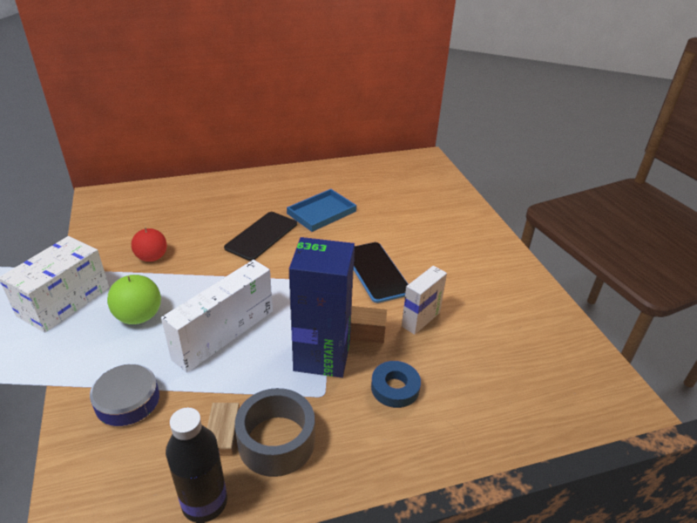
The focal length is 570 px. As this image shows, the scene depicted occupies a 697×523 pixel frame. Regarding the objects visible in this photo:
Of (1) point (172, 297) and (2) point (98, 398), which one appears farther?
(1) point (172, 297)

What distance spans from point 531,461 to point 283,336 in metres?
0.400

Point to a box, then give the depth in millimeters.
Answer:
(423, 299), 873 millimeters

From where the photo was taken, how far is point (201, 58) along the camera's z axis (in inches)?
45.97

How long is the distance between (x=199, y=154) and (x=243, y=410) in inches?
29.08

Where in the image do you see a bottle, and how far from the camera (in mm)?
(195, 467), 594 mm

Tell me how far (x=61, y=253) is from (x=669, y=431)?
85.8cm

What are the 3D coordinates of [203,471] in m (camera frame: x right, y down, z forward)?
(-0.153, 0.221, 0.603)

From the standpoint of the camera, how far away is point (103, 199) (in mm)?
1187

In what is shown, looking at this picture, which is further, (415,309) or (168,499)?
(415,309)

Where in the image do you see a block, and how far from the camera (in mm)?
(224, 425), 744 mm

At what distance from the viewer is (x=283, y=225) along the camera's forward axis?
112.0 cm

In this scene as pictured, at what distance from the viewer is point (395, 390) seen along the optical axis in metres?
0.798

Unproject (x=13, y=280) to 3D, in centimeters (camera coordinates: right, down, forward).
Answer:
(-50.1, 2.8, 85.5)

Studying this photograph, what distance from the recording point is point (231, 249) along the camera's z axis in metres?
1.054

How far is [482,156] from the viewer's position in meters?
2.674

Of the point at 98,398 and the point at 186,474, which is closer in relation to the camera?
the point at 186,474

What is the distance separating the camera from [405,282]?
3.268 ft

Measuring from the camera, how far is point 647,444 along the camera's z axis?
0.436m

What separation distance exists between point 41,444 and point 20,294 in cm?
23.9
